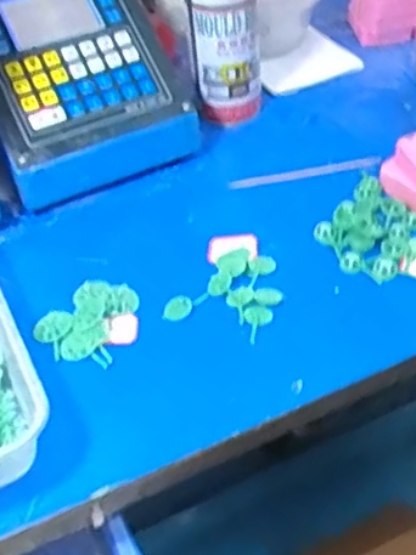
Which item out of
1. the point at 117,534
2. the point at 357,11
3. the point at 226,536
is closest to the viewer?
the point at 117,534

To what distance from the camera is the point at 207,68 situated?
66.3cm

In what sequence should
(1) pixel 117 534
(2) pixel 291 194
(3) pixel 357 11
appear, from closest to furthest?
(1) pixel 117 534 → (2) pixel 291 194 → (3) pixel 357 11

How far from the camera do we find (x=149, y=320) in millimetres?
544

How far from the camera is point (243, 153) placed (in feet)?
2.218

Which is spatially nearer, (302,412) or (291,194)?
(302,412)

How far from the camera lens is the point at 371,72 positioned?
75.5cm

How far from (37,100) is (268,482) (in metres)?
0.775

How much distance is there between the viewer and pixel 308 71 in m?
0.817

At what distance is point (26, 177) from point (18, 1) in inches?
6.23

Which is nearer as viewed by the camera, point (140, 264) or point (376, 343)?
point (376, 343)

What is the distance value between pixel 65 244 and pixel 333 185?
23.2cm

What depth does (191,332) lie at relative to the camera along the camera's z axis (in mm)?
527

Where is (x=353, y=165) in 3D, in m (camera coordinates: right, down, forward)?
(0.130, -0.100, 0.646)

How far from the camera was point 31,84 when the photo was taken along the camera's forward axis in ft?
1.985

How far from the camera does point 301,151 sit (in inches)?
26.62

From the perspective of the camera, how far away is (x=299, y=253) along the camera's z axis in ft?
1.857

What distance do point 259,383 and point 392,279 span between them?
5.33 inches

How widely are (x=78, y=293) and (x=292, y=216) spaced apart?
0.592 feet

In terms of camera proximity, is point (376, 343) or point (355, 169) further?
point (355, 169)

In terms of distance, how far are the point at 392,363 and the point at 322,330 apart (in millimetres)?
52

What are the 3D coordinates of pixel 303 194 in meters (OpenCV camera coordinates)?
(0.081, -0.070, 0.618)

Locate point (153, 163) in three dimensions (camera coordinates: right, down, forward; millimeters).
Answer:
(-47, -101, 650)
